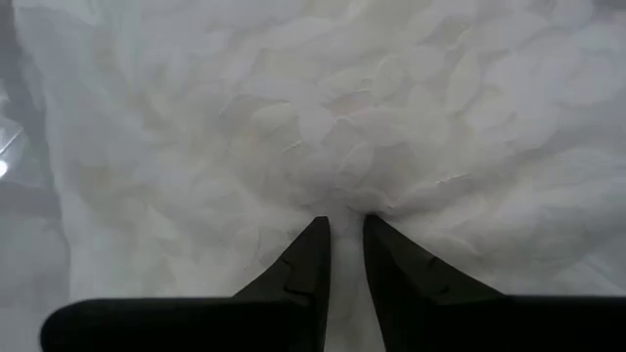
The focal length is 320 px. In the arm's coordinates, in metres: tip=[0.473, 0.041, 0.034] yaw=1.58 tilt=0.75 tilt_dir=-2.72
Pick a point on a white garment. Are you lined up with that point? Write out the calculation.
White garment: pixel (250, 115)
Going straight down, the gripper lands at: (347, 231)
Offset right in the picture ≈ -0.028 m
Offset up in the picture ≈ 0.039 m
Picture right, in the arm's axes = (cos(yaw), sin(yaw)) = (cos(1.58), sin(1.58)) = (-0.009, 1.000)
Picture up, in the arm's axes = (-sin(yaw), cos(yaw)) = (-1.000, -0.009)
Move = offset right * picture right + offset up * picture up = -0.028 * (-0.009, 1.000) + 0.039 * (-1.000, -0.009) = (-0.039, -0.028) m
New position = tip + move = (0.473, 0.041) + (-0.039, -0.028) = (0.434, 0.013) m
Length of the move = sqrt((-0.039)^2 + (-0.028)^2) = 0.048 m
Lined up (within 0.02 m)? 0.048 >= 0.02, so no
